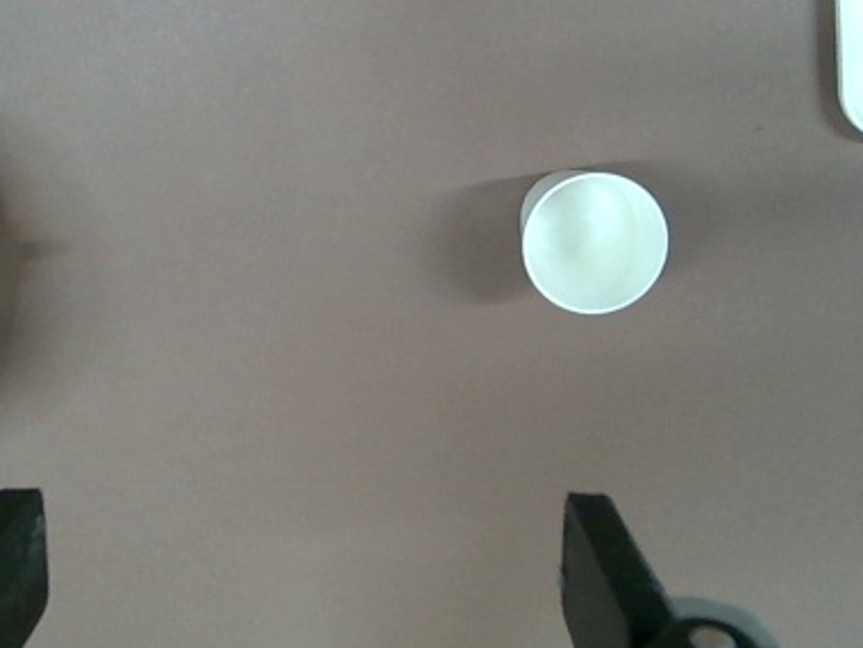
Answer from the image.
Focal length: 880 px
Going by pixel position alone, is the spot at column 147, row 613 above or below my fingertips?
below

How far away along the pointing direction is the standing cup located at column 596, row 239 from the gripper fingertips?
roughly 34.1 centimeters

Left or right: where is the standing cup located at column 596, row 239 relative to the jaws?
right

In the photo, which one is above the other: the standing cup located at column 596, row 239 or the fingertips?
the standing cup located at column 596, row 239

